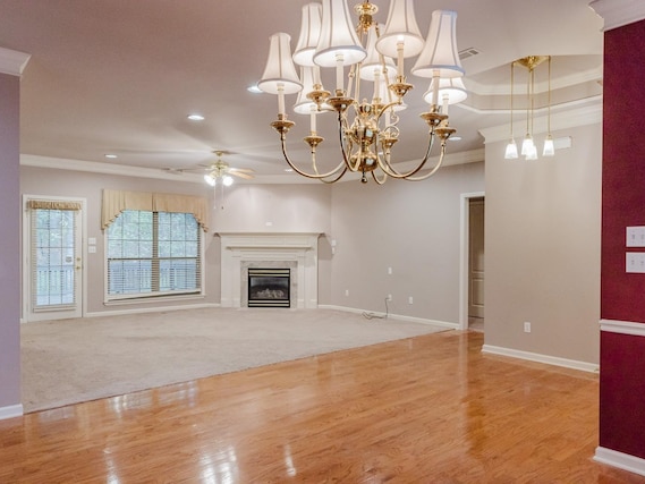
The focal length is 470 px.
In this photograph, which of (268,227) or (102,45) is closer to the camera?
(102,45)

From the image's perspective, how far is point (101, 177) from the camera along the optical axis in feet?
26.7

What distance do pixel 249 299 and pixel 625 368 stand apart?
7.47m

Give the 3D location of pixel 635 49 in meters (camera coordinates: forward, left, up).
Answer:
(2.60, -1.76, 1.09)

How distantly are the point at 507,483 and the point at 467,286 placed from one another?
4.71 meters

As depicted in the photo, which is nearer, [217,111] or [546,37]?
[546,37]

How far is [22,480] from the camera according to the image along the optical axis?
8.41 feet

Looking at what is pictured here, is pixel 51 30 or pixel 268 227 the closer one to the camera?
pixel 51 30

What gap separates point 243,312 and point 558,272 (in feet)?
18.2

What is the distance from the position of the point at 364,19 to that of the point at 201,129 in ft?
11.8

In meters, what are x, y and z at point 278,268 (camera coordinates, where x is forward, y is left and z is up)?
(9.40, 0.89, -0.52)

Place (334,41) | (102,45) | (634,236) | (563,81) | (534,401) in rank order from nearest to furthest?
(334,41) < (634,236) < (102,45) < (534,401) < (563,81)

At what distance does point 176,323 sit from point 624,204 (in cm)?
642

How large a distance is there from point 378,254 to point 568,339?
13.0 feet

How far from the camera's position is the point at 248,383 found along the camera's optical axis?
433 cm

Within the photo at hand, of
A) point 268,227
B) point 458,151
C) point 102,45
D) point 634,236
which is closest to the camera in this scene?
point 634,236

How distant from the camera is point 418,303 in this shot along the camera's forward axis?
7714 millimetres

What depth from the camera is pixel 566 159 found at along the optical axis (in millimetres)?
4798

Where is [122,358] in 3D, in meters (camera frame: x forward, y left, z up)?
(5.19, 2.20, -1.29)

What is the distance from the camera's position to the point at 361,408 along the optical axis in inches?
144

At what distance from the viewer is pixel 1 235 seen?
343 cm

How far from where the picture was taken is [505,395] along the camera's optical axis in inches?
156

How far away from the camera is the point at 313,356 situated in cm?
539
